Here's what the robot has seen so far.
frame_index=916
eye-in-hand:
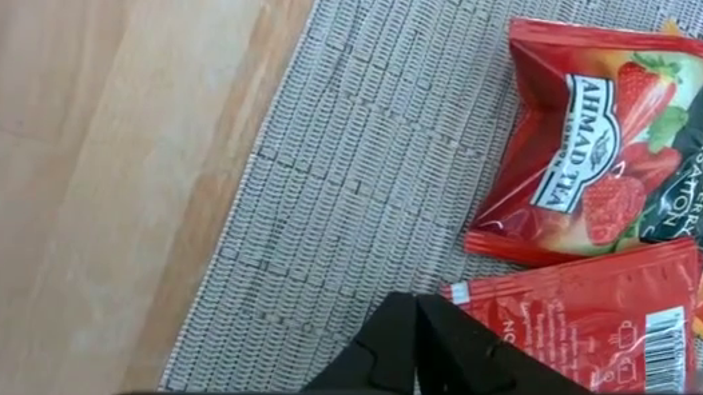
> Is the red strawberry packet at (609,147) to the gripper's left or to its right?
right
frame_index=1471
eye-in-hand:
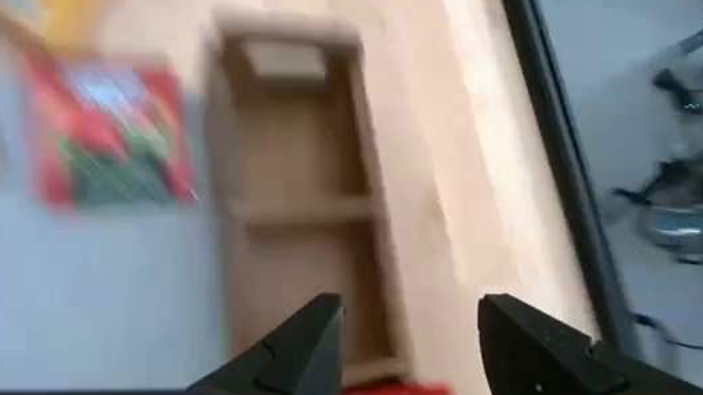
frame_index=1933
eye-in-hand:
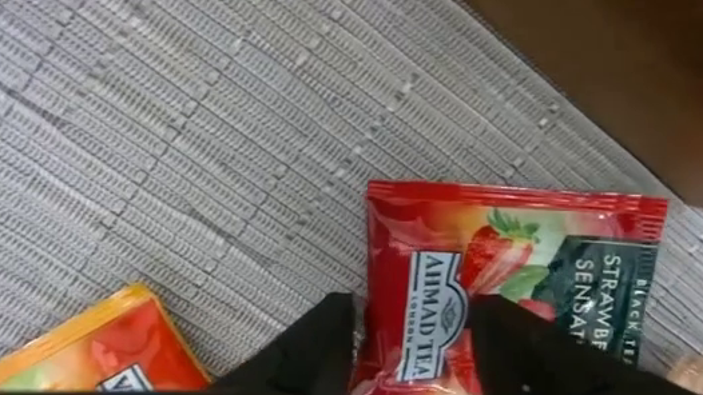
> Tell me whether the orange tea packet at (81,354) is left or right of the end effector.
left
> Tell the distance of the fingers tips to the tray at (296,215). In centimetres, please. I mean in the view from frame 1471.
10.1 centimeters
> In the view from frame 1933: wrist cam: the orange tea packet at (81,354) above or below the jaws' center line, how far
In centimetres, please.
down: 0.6 centimeters
